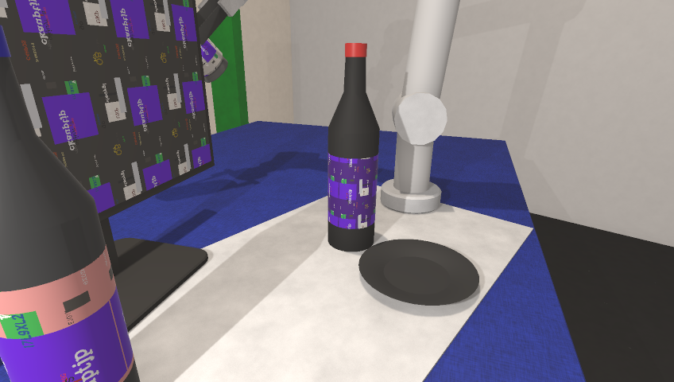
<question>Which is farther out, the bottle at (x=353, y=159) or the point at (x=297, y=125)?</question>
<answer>point at (x=297, y=125)</answer>
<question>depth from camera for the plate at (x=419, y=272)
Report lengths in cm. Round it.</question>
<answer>50</answer>
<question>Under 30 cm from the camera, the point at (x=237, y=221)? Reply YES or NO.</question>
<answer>NO</answer>
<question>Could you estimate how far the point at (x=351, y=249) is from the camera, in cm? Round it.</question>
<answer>56</answer>
